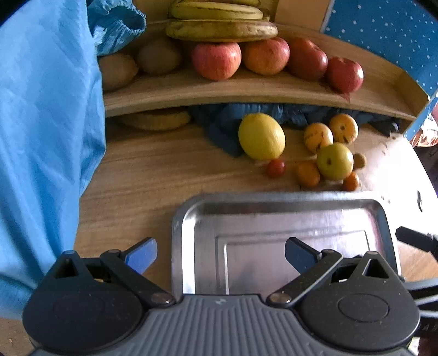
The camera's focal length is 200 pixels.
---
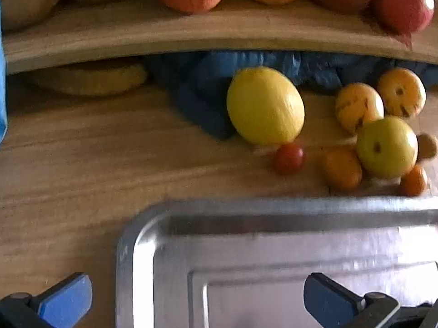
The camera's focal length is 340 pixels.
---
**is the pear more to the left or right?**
right

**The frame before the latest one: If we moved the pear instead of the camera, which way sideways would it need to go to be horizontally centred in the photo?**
left

